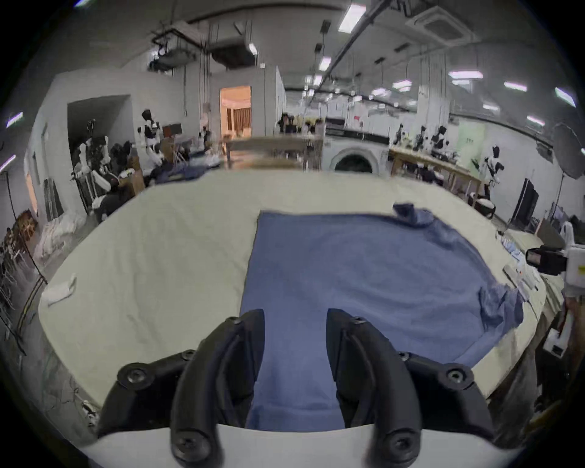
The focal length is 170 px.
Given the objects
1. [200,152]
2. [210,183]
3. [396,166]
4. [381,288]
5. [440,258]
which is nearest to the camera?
[381,288]

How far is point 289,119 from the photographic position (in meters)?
2.349

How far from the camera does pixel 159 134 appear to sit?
130.85 inches

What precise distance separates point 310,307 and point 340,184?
0.645 meters

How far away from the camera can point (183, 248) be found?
348 millimetres

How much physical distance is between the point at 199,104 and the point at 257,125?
7.067 ft

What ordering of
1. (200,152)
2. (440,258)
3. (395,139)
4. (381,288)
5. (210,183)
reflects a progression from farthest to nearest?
(395,139)
(200,152)
(210,183)
(440,258)
(381,288)

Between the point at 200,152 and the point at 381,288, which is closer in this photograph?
the point at 381,288

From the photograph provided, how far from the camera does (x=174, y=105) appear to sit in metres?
3.562

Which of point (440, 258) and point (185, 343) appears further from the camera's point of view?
point (440, 258)

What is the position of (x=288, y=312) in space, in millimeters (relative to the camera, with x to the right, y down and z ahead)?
(-6, 118, 247)

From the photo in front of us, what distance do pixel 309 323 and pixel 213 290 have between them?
0.167 meters

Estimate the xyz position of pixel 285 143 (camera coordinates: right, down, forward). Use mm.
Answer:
(-60, -777, 1342)

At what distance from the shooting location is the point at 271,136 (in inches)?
50.83

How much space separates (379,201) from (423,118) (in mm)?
6873

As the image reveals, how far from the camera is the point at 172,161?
3.367 meters

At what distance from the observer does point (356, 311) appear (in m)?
0.248

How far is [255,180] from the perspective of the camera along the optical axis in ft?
2.528

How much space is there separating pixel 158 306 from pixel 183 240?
186 millimetres

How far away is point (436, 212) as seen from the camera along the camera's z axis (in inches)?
22.74

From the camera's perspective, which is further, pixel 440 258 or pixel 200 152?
pixel 200 152

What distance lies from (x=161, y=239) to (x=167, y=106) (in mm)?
5915

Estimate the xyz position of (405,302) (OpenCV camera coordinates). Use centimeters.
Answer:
(20.2, 12.1, 25.2)
